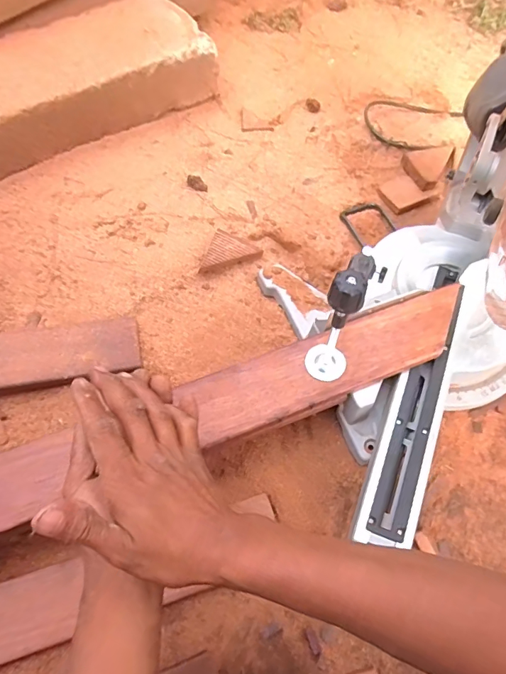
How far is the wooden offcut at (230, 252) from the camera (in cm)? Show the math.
Edges: (203, 253), (262, 253)
Real span: about 9.6 cm
Span in pixels = 262 - 203 = 59 px
Focal length: about 440 px
Distance from the camera = focal length * real span / span in pixels = 440 * 9.6 / 59 = 71.6 cm
